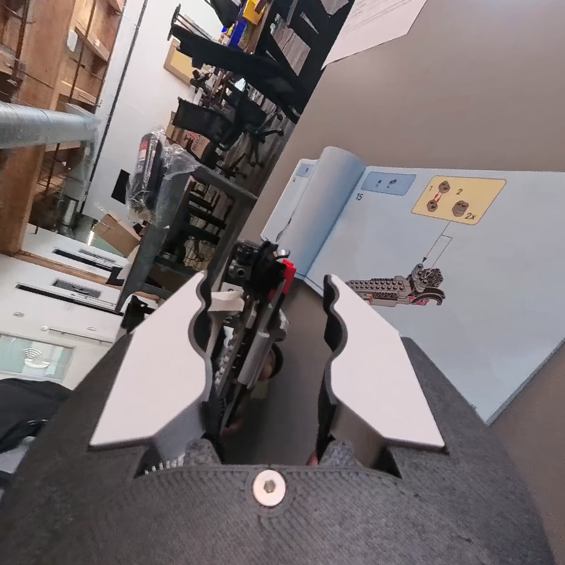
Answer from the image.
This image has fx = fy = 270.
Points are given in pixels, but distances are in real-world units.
The distance of point (x=81, y=361) from point (x=5, y=513) is about 203.8 inches.
A straight line from point (x=387, y=357) to point (x=363, y=515) would be 1.8 inches long.
Point (x=400, y=368) is at a depth of 3.2 inches.
Point (x=81, y=361) appears at a camera distance of 158.8 inches.
Between point (x=453, y=432) and point (x=400, y=368), the distance is 0.8 inches.
Point (x=387, y=357) lies at roughly 3.3 inches from the camera.
From where the picture was taken, point (x=5, y=513) is about 1.8 inches away.
In terms of distance to the camera, between point (x=453, y=432) and point (x=262, y=183) the larger belongs to point (x=262, y=183).
